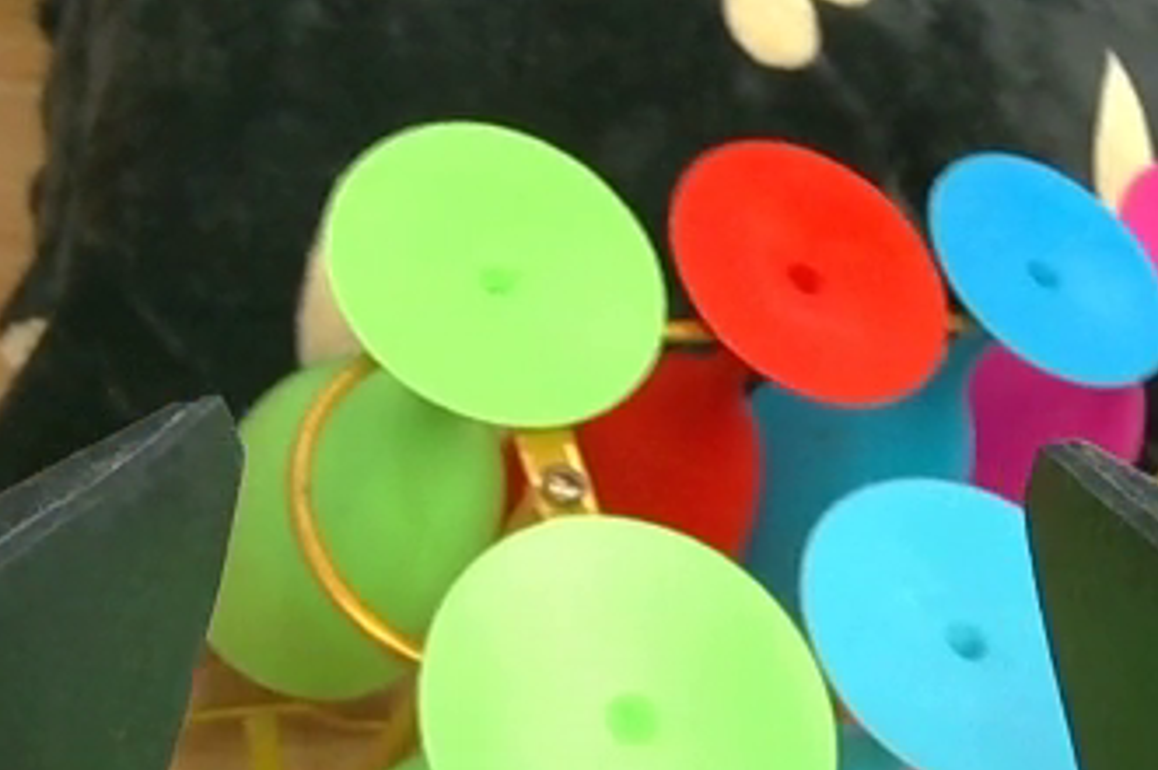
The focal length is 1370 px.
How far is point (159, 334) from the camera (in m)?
0.474
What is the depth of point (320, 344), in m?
0.487
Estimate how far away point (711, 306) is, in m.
0.308
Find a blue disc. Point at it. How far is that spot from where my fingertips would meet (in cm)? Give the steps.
Where the fingertips would meet: pixel (626, 459), depth ≈ 14.9 cm
Blue disc: pixel (1037, 257), depth ≈ 37.0 cm
Ahead = object depth − fingertip depth = 37.0 − 14.9 = 22.1 cm
Right of the fingertips ≈ 11.0 cm
Down from the fingertips ≈ -2.7 cm
Total distance = √(ahead² + right² + down²) = √(22.1² + 11.0² + (-2.7)²) = 24.8 cm
